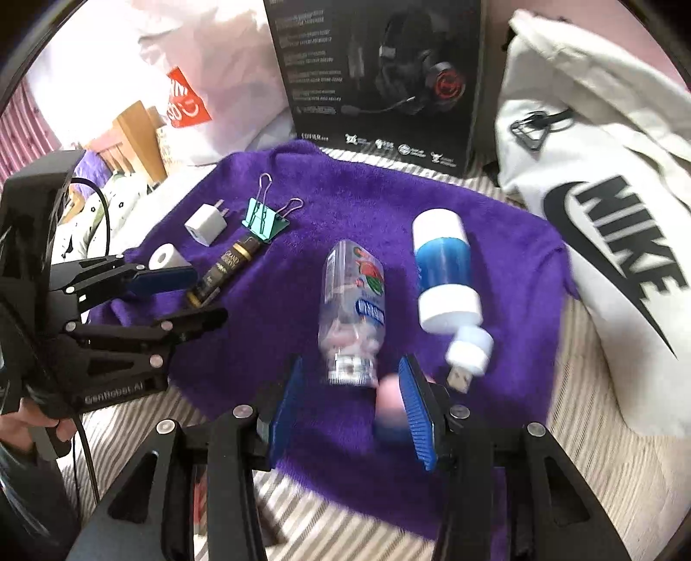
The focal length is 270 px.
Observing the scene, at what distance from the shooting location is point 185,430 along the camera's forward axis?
0.215 ft

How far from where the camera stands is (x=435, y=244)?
15.0cm

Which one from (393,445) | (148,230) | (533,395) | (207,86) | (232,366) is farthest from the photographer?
(148,230)

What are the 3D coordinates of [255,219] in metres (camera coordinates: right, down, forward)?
(-0.083, -0.064, 0.215)

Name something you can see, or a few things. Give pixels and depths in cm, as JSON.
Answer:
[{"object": "candy bottle", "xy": [352, 311], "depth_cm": 13.4}]

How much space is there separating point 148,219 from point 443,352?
391 mm

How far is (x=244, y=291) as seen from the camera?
19.1 cm

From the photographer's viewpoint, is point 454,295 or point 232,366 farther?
point 232,366

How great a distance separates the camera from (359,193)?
8.42 inches

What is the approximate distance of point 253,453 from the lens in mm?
61

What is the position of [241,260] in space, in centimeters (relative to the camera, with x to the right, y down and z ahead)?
(-8.6, -2.7, 19.7)

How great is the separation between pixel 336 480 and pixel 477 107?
11.66 inches

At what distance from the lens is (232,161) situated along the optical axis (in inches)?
9.75

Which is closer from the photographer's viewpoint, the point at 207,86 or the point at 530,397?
the point at 530,397

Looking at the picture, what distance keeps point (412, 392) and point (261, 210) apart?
17.7cm

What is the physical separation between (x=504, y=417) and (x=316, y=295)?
14.2cm

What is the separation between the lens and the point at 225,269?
192mm

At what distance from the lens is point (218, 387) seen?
0.155 metres
